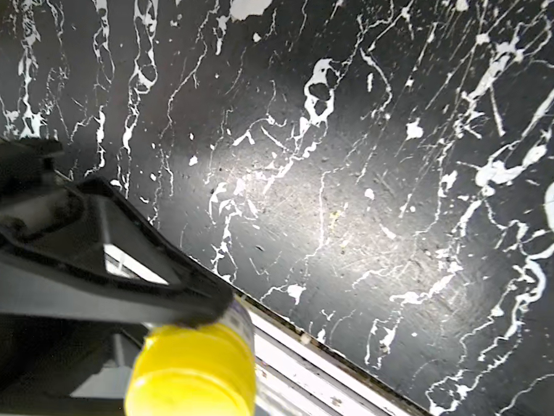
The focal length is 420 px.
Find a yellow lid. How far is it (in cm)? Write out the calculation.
Position in the image: (191, 389)
Edge pixels: (127, 392), (255, 392)
Size in pixels = 255 - 127 = 128 px
True size ≈ 3.2 cm
Distance = focal length * true size / size in pixels = 420 * 3.2 / 128 = 10.5 cm
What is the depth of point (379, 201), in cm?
30.7
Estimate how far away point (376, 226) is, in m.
0.31
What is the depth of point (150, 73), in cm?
36.2
